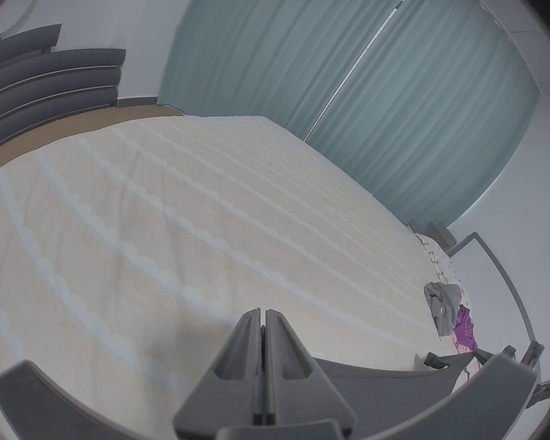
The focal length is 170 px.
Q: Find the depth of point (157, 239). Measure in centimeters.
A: Close to 16.9 cm.
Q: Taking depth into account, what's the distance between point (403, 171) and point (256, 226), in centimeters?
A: Around 157.1 cm.
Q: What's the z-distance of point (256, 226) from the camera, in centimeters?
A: 27.1 cm, roughly.
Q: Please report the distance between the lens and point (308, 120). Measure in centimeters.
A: 125.7 cm from the camera.
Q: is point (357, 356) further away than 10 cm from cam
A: Yep
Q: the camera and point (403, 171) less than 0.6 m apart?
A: Nope
